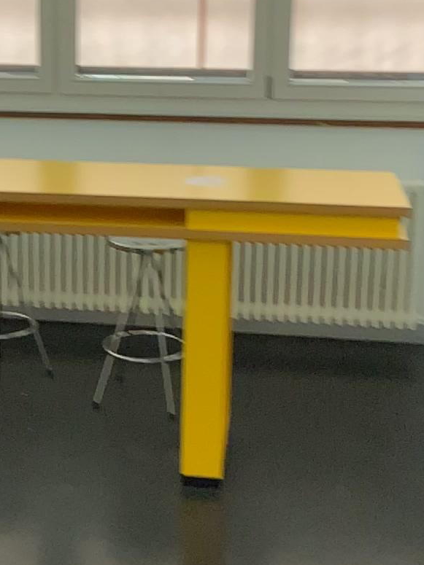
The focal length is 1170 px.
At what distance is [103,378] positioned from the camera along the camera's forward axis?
434 centimetres

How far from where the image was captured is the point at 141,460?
3.70 m

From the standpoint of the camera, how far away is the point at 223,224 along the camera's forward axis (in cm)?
329

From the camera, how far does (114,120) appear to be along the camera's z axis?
481cm

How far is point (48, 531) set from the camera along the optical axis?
10.6ft

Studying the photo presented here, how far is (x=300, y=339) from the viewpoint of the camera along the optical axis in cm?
472

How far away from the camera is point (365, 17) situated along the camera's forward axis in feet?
15.5

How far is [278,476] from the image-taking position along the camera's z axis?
3.64m

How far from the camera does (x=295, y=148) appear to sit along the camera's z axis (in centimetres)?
476
